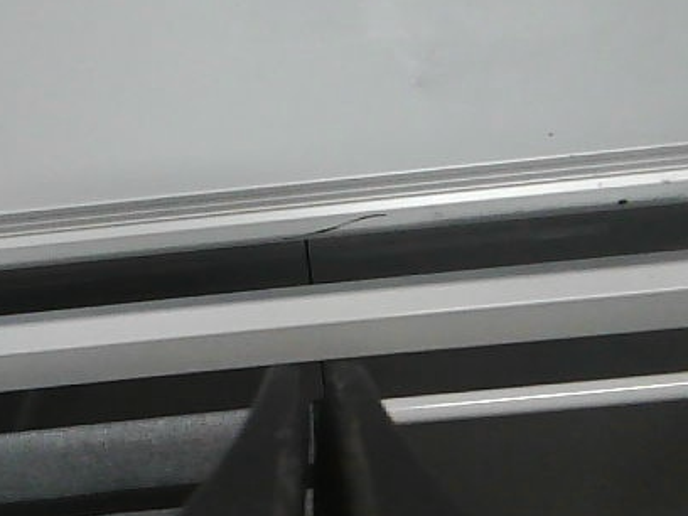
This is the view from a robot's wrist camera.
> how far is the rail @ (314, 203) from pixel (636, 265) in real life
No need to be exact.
12 cm
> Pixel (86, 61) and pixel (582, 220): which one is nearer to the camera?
pixel (86, 61)
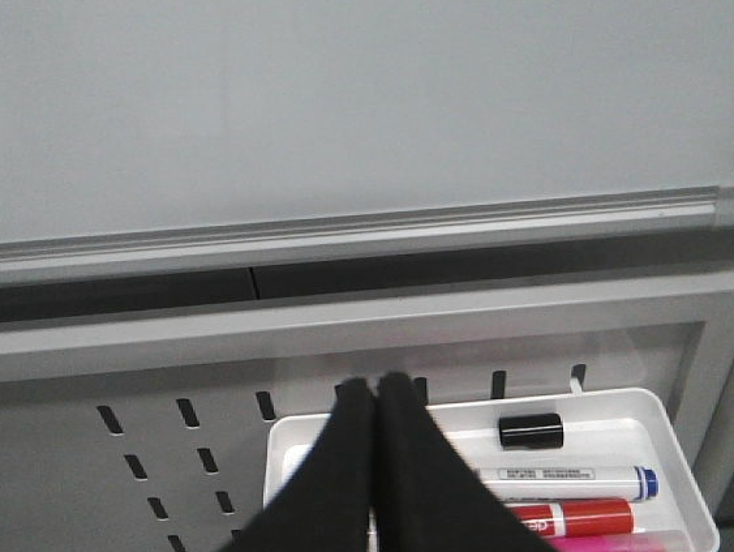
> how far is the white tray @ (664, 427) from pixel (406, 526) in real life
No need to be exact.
34 cm
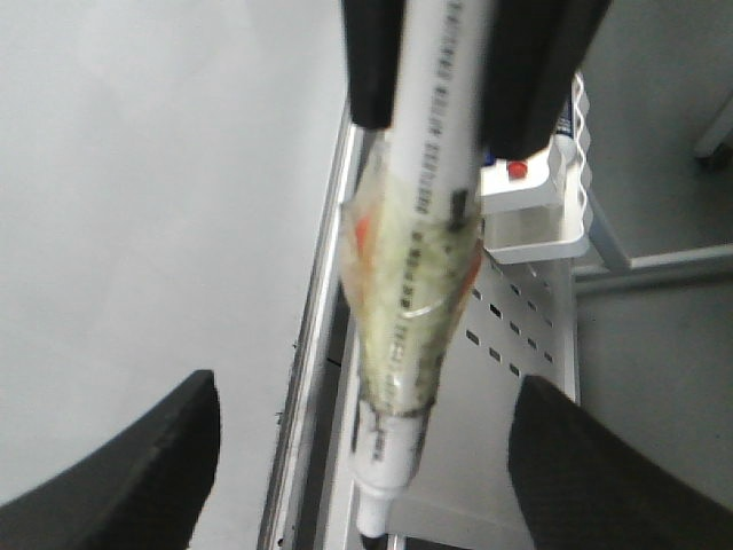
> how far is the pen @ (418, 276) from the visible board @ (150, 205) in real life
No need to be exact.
16 cm
